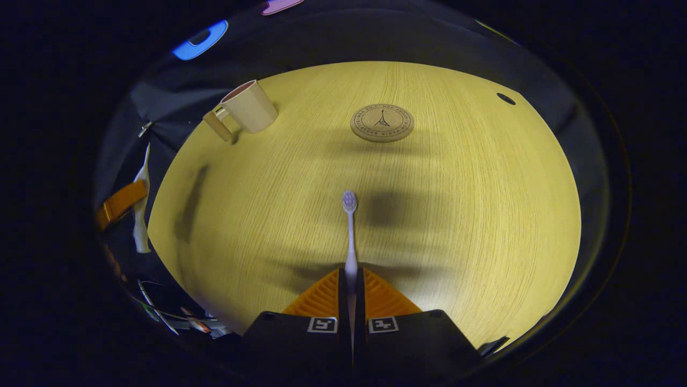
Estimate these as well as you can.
The z-distance from the camera to pixel (400, 209) is 16.7 centimeters.
The range from the camera to pixel (447, 243) is 14.3 centimeters.
The additional distance from the camera to pixel (206, 201), beyond pixel (312, 196), is 4.4 centimeters.
Between pixel (338, 73) and pixel (421, 246), the one closer to the camera is pixel (421, 246).
The depth of pixel (405, 235) is 15.6 centimeters.
